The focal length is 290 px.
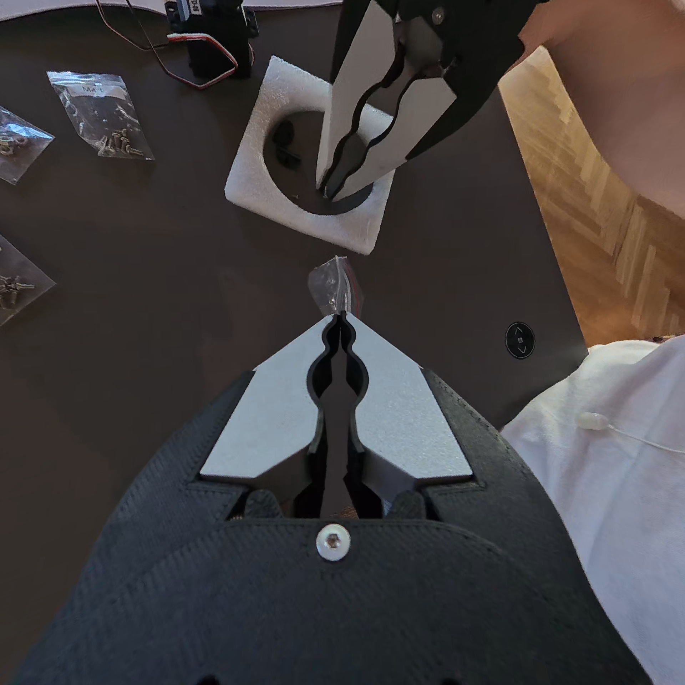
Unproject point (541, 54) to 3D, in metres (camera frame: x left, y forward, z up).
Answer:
(-1.229, 1.776, 1.778)

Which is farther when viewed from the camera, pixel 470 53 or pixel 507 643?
pixel 470 53

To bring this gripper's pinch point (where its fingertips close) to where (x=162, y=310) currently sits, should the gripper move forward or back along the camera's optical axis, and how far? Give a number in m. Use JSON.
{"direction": "forward", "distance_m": 0.044}

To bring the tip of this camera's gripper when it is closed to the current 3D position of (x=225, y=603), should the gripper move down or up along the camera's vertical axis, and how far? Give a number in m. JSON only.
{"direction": "down", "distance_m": 0.054}

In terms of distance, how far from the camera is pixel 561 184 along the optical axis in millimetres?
1719

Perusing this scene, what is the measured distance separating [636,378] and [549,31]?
0.249 metres

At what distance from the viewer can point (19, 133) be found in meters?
0.182

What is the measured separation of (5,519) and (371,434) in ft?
0.778

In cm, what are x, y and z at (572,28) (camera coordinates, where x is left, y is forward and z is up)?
(-15.0, 18.8, 20.5)

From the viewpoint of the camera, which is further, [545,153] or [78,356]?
[545,153]

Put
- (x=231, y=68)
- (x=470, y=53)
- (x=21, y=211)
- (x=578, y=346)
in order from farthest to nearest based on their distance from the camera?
(x=578, y=346)
(x=231, y=68)
(x=21, y=211)
(x=470, y=53)

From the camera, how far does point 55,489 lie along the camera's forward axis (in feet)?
0.572

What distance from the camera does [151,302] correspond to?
19.6 cm

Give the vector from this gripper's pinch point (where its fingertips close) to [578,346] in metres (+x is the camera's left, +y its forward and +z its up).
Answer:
(-0.239, 0.138, -0.019)

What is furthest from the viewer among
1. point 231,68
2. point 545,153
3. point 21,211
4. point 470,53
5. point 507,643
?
point 545,153

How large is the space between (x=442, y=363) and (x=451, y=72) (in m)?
0.192

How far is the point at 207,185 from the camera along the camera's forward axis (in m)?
0.211

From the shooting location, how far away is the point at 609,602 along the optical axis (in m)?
0.159

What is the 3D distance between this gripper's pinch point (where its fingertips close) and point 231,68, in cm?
21.3

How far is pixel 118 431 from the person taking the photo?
185mm

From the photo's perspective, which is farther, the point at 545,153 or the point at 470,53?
the point at 545,153

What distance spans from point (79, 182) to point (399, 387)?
247 mm

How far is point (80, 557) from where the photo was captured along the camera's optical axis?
17.5 centimetres

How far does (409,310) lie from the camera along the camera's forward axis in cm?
24.5

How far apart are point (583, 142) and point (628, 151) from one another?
229.1cm

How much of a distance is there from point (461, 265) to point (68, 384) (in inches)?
12.12

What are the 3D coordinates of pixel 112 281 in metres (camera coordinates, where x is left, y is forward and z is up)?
(0.152, 0.191, 0.040)
